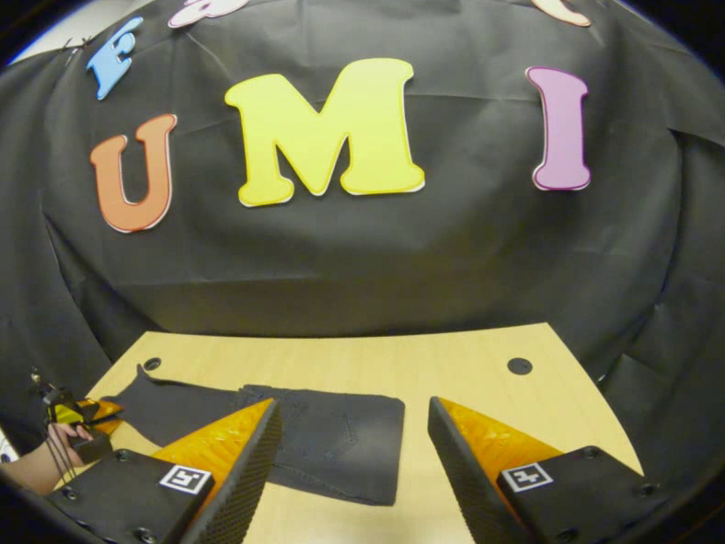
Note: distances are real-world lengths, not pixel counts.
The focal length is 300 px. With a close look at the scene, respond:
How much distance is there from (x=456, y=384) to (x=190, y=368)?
611 millimetres

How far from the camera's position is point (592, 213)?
0.524 meters

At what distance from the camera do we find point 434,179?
20.25 inches

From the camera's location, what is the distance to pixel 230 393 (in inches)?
19.83

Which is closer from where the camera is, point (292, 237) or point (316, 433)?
point (316, 433)

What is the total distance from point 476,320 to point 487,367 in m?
0.163

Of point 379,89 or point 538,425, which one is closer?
point 538,425

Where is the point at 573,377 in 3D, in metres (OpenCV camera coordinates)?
(0.444, 0.243, 0.458)

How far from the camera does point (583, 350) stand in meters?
0.654

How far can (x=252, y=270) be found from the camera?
0.615 m

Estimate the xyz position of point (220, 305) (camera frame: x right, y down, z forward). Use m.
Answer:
(-0.349, 0.090, 0.658)

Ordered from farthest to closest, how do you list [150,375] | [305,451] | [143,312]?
[143,312]
[150,375]
[305,451]

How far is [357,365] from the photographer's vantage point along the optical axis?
0.603 metres

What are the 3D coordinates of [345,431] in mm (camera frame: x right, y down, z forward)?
(-26, 293, 413)

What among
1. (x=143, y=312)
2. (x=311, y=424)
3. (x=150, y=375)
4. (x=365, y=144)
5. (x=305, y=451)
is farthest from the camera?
(x=143, y=312)

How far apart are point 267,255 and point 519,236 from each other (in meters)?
0.541

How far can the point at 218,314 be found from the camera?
67.1 centimetres

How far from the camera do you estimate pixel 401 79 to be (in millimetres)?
441

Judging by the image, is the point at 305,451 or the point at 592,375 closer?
the point at 305,451

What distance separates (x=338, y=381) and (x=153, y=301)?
54.5 centimetres

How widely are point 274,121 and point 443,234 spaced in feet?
1.375

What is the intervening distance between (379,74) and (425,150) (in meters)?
0.199

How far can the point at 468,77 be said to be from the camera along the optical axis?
42.7cm
